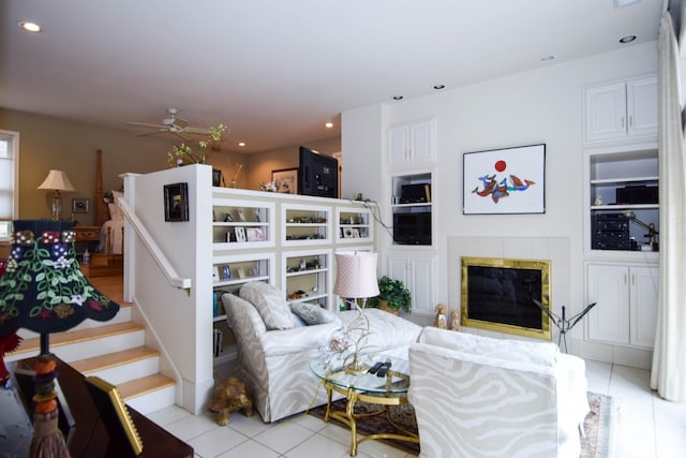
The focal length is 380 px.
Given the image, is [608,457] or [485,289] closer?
[608,457]

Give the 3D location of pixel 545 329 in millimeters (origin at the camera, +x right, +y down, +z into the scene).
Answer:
(2197, 1096, 4082)

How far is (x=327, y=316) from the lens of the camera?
3123 mm

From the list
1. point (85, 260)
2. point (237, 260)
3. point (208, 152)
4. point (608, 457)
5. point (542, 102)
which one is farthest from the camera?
point (208, 152)

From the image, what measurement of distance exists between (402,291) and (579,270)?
1955 millimetres

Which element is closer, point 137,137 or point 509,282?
point 509,282

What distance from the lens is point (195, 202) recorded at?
2816mm

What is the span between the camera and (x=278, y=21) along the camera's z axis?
3.16 meters

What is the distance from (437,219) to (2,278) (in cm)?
440

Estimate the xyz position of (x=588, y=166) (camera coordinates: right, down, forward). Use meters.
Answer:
(2.51, -0.63, 3.83)

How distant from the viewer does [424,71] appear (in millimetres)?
4148

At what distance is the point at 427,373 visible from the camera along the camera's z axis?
1942mm

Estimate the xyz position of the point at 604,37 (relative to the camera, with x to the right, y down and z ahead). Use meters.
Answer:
(2.39, -1.75, 3.43)

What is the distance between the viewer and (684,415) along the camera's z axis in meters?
2.71

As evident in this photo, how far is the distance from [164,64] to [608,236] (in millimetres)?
4876

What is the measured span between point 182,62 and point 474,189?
3.52 m

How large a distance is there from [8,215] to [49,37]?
3712mm

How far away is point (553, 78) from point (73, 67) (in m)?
5.10

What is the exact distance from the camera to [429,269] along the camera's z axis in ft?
15.8

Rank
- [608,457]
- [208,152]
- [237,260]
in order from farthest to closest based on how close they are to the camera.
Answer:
[208,152] → [237,260] → [608,457]

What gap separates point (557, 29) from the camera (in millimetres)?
3297

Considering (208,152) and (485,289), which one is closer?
(485,289)

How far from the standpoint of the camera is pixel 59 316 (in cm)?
82
